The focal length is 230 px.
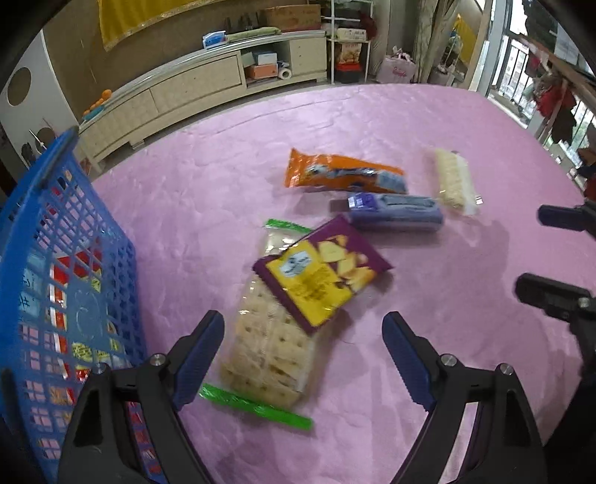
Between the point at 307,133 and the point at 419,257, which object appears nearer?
the point at 419,257

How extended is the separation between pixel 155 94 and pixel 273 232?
1400mm

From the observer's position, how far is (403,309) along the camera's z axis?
143 millimetres

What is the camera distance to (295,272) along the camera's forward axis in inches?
5.40

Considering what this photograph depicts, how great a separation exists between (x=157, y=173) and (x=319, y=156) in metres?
0.202

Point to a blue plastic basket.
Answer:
(75, 261)

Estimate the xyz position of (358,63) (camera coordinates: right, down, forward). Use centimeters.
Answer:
(40.9, -135.6, 120.7)

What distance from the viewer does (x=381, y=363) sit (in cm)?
12.6

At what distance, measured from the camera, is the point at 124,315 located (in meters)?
0.117

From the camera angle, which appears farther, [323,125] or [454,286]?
[323,125]

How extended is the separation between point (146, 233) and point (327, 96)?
32.1 cm

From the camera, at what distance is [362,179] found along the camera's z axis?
17.7 centimetres

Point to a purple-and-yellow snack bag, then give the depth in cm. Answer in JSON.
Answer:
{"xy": [322, 268], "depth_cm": 13.9}

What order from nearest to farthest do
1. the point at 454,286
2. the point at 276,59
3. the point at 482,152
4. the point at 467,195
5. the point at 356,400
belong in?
the point at 356,400
the point at 454,286
the point at 467,195
the point at 482,152
the point at 276,59

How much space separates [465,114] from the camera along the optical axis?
296 millimetres

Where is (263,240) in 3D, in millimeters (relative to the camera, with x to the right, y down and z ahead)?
(-30, -7, 174)

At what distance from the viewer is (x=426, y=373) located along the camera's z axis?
0.064m

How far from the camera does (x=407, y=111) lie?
283 millimetres

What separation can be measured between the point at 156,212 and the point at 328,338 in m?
0.202
